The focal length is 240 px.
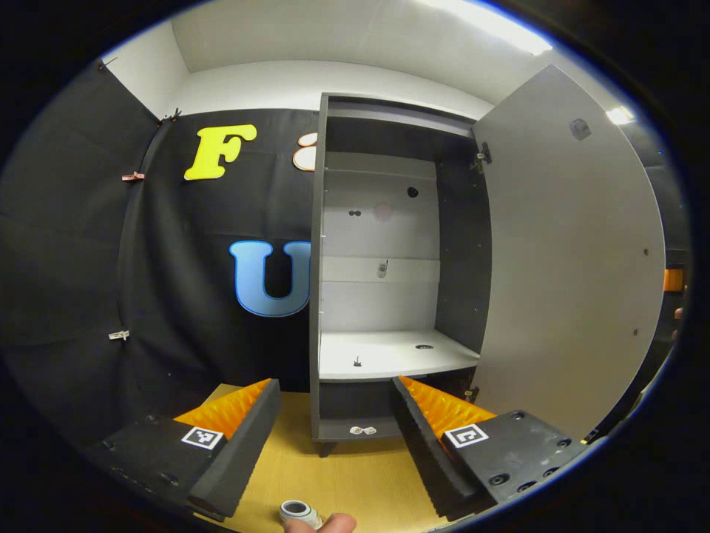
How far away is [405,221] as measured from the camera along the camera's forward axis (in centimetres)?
70.4

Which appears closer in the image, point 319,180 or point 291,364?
point 319,180

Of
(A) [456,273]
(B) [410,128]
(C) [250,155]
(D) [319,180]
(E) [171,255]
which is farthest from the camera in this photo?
(C) [250,155]

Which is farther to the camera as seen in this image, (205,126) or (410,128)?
(205,126)

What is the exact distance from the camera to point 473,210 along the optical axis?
515 mm

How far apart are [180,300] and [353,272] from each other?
668mm

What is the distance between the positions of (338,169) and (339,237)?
0.244m

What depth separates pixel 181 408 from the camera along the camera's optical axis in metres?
0.685

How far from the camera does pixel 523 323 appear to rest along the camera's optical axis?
327 mm

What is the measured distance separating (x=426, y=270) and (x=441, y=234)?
5.43 inches

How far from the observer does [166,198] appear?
68.5cm

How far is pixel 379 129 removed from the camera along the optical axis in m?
0.473

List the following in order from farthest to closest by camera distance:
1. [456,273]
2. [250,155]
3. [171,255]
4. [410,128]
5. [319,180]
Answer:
[250,155], [171,255], [456,273], [410,128], [319,180]

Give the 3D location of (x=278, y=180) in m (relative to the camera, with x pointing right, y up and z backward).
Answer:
(-0.285, 0.373, -0.815)

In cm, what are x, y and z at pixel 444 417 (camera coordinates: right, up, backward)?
(4.9, -8.8, -9.3)

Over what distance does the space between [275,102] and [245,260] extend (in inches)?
34.66

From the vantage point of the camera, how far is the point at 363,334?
0.641 meters

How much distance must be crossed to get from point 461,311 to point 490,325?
5.55 inches

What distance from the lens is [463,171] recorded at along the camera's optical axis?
0.544m

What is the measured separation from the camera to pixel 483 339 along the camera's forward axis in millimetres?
446

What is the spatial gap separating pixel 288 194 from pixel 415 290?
593 mm

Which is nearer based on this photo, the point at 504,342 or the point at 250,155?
the point at 504,342

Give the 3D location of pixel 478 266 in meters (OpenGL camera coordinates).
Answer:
(0.288, 0.002, -0.497)
